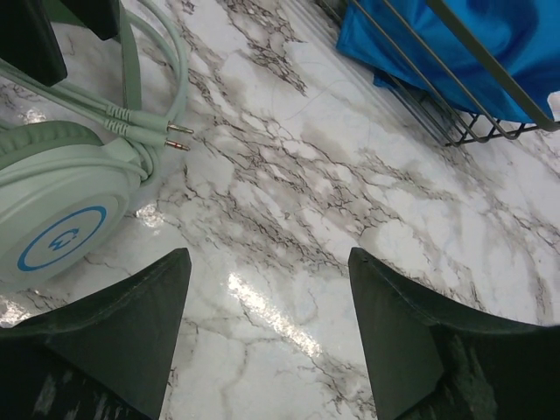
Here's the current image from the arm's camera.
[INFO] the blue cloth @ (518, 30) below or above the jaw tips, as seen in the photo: Above.
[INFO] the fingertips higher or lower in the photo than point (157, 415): Higher.
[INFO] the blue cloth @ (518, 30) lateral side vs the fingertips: Right.
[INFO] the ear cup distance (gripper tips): 4.9 inches.
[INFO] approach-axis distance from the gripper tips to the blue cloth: 7.9 inches.
